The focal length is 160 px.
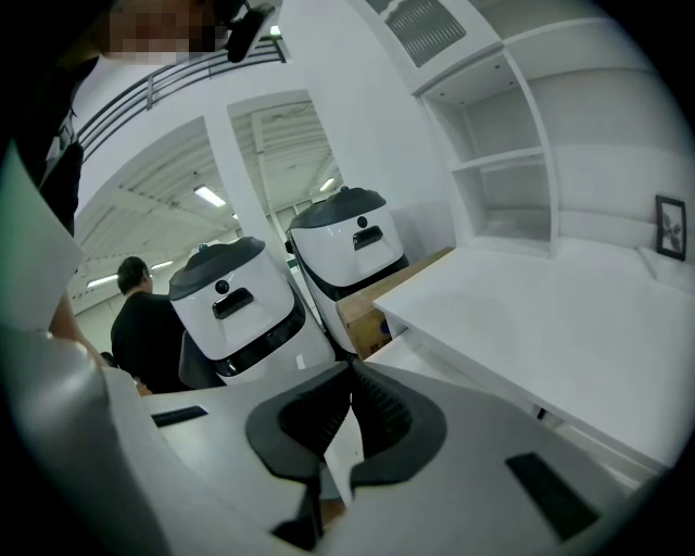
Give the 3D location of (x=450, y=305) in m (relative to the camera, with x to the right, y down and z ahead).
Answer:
(0.192, 0.049, 0.293)

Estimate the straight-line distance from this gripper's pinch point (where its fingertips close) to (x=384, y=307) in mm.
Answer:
274

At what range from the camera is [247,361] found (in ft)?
1.98

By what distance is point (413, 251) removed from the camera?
1.09 meters

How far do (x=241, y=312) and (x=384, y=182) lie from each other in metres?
1.13

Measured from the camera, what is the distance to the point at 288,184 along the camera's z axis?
3483 millimetres

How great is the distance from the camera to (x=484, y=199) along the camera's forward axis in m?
0.51

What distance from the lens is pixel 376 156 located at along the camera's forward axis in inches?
37.40

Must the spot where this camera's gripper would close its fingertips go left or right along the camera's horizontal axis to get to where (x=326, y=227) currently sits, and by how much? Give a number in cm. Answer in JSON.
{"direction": "left", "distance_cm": 10.7}

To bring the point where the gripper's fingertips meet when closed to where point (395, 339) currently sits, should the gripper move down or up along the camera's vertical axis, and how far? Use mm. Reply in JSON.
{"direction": "down", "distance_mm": 107}

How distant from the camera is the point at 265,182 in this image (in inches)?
122.07

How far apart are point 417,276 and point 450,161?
371mm

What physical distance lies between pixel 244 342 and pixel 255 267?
1.056 ft

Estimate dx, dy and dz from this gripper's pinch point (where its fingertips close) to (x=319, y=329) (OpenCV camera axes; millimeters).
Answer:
(-180, 233, 819)

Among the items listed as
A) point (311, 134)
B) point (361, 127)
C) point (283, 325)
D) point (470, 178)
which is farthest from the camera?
point (311, 134)

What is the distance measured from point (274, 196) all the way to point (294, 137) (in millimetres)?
1635

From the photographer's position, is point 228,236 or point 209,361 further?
point 228,236

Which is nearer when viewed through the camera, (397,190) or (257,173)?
(397,190)

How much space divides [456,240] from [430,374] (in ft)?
1.42

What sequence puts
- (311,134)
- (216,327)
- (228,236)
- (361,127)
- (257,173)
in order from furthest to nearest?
(228,236), (257,173), (311,134), (361,127), (216,327)

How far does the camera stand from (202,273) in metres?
0.50

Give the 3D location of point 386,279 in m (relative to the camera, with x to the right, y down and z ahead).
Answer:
(0.142, -0.004, 0.677)

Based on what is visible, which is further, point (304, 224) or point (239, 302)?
point (304, 224)

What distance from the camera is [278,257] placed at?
1299 millimetres

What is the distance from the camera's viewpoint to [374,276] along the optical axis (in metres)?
0.83

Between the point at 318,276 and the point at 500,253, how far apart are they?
2.463 feet

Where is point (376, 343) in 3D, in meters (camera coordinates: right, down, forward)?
(0.090, 0.233, 0.580)
